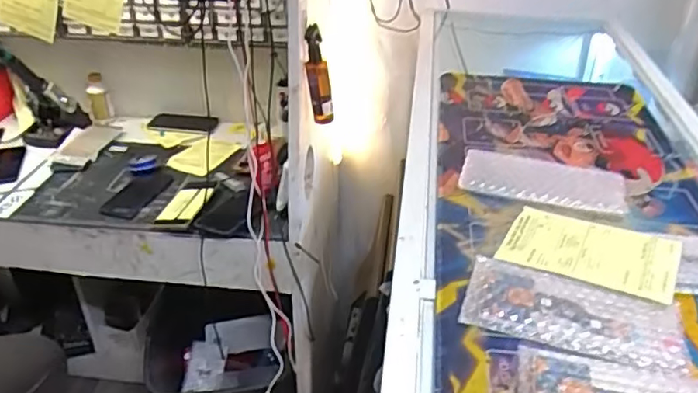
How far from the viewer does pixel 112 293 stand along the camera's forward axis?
5.231 ft

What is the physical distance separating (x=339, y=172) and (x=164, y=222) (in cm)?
51.7

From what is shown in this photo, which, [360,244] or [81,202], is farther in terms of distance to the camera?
[360,244]

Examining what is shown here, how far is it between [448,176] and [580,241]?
16.9 cm

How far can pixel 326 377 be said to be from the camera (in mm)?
1391

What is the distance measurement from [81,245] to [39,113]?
347 millimetres

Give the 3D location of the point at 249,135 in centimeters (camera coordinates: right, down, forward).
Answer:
(-22.8, -13.9, 135.7)

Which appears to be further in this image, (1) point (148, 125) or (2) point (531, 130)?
(1) point (148, 125)

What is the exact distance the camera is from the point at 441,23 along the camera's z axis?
1285mm

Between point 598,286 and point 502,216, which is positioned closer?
point 598,286

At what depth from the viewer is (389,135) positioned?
4.632 ft

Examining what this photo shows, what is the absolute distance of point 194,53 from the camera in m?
1.20

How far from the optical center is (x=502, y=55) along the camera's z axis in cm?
128.0

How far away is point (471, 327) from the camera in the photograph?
1.608 feet

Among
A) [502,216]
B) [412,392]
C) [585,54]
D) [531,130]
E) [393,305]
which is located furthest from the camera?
[585,54]

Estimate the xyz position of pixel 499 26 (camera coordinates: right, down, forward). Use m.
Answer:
(0.331, -0.375, 1.306)

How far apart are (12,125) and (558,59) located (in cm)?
118.4

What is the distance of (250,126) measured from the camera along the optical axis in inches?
52.60

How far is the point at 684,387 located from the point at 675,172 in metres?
0.34

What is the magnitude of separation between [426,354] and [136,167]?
876 millimetres

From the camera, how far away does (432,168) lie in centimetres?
70.7

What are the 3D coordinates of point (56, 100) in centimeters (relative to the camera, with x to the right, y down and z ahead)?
(-59.5, -19.5, 120.5)

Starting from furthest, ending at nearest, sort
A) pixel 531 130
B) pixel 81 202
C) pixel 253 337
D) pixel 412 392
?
pixel 253 337 > pixel 81 202 > pixel 531 130 > pixel 412 392
